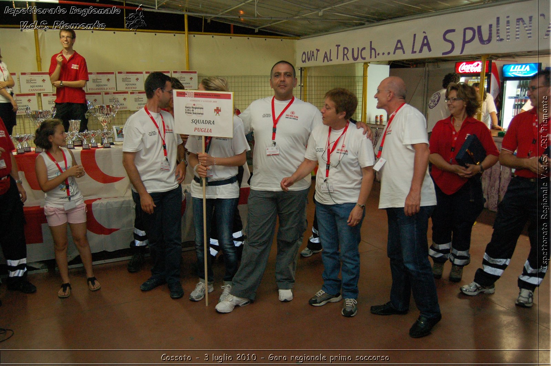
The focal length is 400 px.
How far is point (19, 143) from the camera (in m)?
4.031
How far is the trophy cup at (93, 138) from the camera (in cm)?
427.0
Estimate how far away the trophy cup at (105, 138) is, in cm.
432.0
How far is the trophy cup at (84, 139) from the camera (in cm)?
419.5
